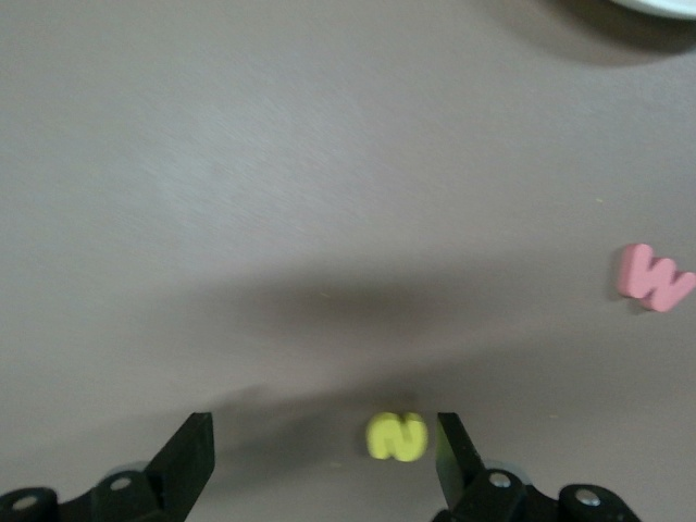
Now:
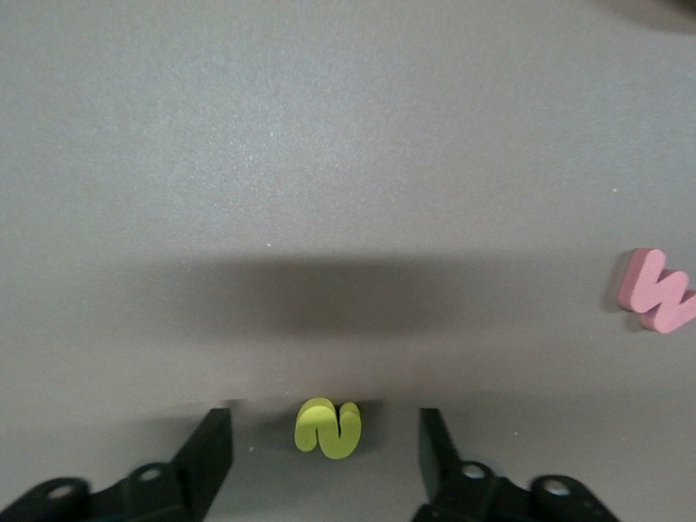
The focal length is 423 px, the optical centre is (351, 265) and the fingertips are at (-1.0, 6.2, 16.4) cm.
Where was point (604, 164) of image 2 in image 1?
[583, 174]
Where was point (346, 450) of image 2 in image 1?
[414, 454]
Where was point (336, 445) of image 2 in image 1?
[405, 450]
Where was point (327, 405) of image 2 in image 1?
[394, 418]
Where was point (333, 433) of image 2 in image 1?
[400, 440]
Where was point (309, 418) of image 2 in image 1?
[377, 429]
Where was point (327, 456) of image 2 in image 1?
[398, 459]
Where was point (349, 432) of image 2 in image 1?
[415, 438]
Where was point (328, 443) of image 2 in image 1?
[398, 449]
